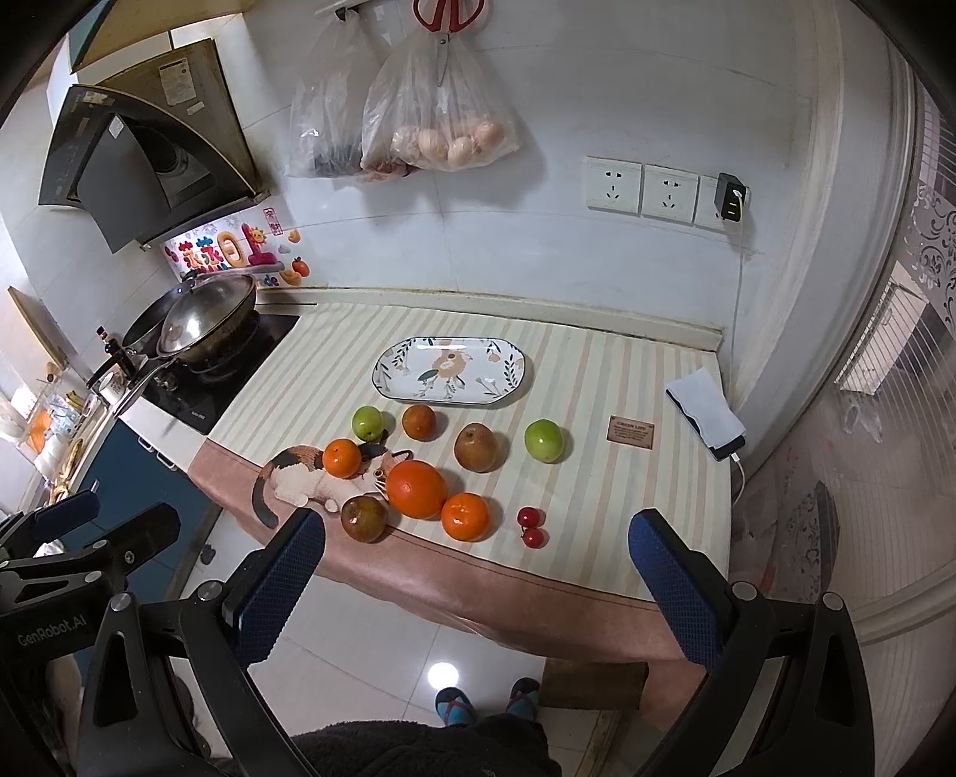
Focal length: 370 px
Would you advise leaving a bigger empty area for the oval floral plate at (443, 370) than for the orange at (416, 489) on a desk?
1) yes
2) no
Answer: 1
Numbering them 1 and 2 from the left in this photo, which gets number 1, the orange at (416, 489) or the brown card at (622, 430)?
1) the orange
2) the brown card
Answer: 1
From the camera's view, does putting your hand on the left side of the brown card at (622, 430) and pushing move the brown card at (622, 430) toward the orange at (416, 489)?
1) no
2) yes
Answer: 1
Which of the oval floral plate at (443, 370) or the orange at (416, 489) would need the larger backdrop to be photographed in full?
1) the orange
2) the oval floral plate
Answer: 2
